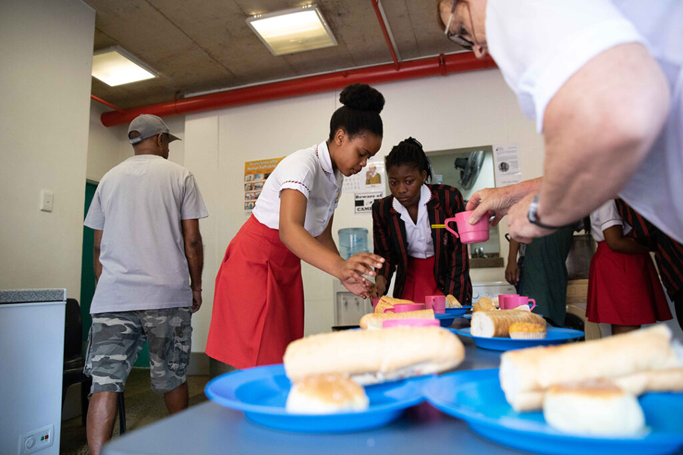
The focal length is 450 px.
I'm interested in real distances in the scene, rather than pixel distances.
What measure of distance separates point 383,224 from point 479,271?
6.19 ft

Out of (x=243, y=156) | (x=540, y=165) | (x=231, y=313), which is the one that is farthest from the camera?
(x=243, y=156)

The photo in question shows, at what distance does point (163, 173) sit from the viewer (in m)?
2.37

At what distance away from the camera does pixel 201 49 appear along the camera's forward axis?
4410 millimetres

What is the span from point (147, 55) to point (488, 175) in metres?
3.80

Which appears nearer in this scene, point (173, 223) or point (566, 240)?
point (173, 223)

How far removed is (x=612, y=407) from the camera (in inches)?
14.1

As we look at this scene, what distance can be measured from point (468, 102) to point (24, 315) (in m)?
3.98

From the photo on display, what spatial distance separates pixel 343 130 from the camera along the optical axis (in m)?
1.84

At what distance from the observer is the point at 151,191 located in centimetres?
231

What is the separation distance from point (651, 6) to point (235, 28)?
155 inches

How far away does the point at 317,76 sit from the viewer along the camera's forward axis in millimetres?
4695

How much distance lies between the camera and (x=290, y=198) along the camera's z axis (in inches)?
56.2

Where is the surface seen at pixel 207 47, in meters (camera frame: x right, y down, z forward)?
(-1.32, -1.76, 4.38)

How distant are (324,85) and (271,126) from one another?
78 centimetres

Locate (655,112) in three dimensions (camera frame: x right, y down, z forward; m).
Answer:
(0.34, -0.12, 0.48)

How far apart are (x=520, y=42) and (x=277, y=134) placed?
4.55 metres

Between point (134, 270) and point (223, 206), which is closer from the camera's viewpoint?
point (134, 270)

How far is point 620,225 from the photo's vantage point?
268cm

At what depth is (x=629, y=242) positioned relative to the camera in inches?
106

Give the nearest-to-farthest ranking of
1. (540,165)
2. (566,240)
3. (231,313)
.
1. (231,313)
2. (566,240)
3. (540,165)

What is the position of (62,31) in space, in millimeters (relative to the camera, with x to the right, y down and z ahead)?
(-2060, -1447, 3305)

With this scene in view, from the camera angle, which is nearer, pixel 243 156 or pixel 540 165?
pixel 540 165
